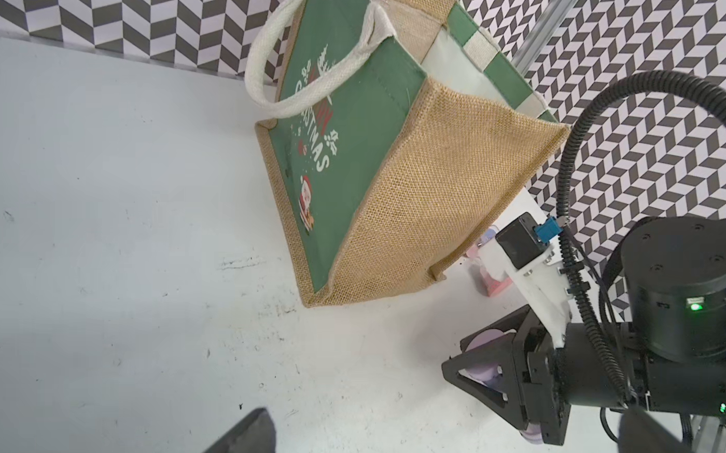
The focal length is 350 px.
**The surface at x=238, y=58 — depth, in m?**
about 0.508m

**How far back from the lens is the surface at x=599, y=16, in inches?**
about 23.7in

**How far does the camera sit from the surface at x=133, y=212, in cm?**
about 33.7cm

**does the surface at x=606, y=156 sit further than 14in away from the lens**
yes

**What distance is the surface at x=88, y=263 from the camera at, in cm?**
about 30.1cm

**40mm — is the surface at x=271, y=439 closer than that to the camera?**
no

